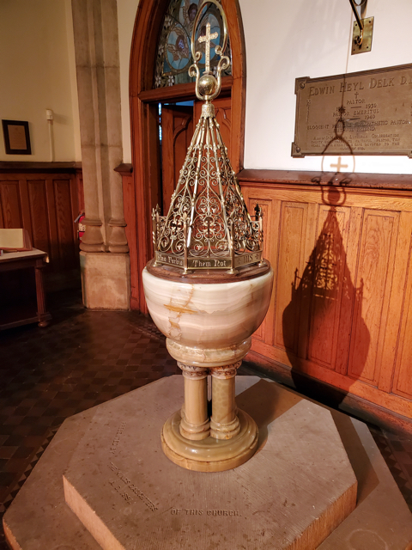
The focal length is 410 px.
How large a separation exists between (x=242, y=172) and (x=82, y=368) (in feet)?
6.79

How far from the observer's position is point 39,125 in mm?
5117

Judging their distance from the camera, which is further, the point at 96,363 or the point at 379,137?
the point at 96,363

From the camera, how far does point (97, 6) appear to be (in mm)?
4145

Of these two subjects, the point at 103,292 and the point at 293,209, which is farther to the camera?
the point at 103,292

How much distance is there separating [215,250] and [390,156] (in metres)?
1.27

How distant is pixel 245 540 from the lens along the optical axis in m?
1.56

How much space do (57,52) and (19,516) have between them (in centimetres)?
516

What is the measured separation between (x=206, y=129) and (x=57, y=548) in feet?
6.23

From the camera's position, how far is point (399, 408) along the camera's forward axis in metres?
2.58

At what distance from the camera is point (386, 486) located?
2006 mm

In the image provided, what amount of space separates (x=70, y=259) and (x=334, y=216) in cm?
409

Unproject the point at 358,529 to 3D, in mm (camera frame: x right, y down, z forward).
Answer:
(662, 1106, 1769)

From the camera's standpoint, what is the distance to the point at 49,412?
2801mm

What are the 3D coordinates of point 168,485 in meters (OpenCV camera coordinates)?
(-0.17, 0.94, 1.81)

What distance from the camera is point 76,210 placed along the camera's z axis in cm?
566

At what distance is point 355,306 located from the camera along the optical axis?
2.69 metres

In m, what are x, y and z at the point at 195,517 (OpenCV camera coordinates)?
(-0.04, 0.98, 1.65)

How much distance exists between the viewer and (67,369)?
11.1ft

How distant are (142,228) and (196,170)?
8.98 feet

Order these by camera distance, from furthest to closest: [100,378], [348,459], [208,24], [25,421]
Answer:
1. [100,378]
2. [25,421]
3. [348,459]
4. [208,24]

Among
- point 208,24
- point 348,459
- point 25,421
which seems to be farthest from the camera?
point 25,421

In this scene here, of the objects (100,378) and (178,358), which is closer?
(178,358)
